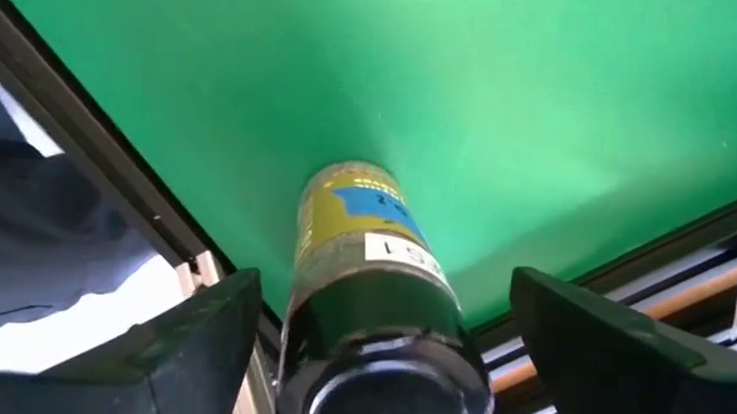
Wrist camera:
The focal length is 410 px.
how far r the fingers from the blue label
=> 1.0 in
